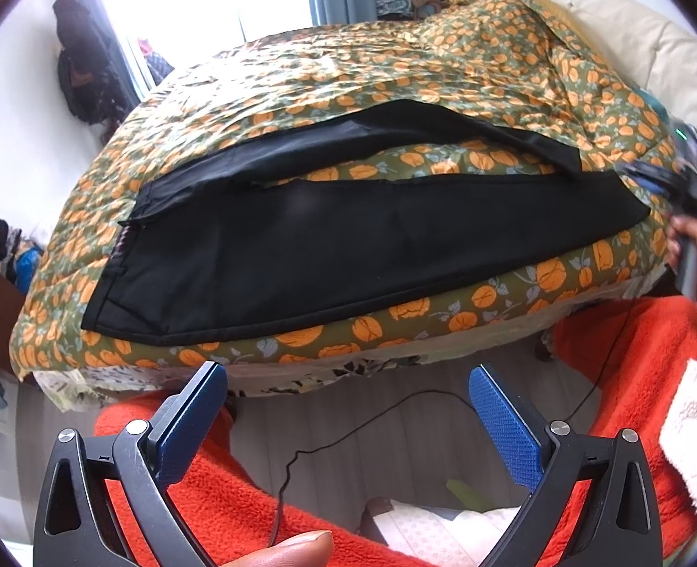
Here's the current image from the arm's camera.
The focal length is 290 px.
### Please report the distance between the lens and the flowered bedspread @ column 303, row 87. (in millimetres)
661 mm

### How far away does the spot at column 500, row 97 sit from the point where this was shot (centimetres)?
56.4 cm

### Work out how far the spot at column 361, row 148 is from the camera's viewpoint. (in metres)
0.426 m

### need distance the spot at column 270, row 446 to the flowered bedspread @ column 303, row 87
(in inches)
37.9 in

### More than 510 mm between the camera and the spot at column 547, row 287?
No

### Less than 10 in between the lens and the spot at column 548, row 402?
No

